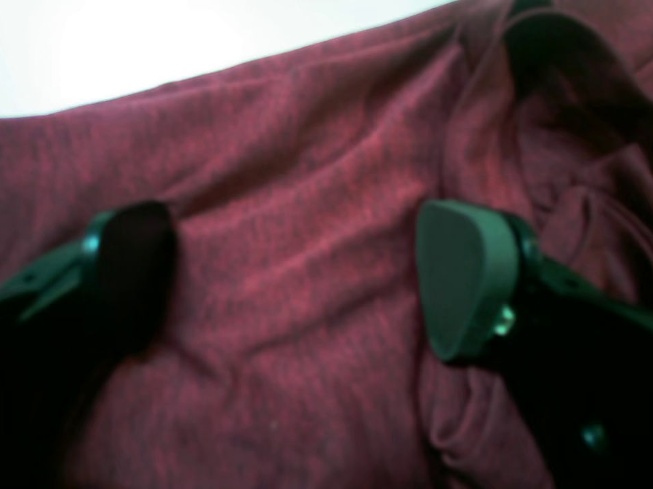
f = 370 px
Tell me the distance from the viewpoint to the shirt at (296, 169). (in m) roughly 0.107 meters
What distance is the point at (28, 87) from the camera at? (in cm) roughly 11.2 centimeters
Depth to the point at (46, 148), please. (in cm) roughly 9.5 centimeters
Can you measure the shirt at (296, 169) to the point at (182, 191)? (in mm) roughly 33 millimeters
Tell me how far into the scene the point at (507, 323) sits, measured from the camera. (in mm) roughly 76 millimeters
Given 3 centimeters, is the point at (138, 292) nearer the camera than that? no
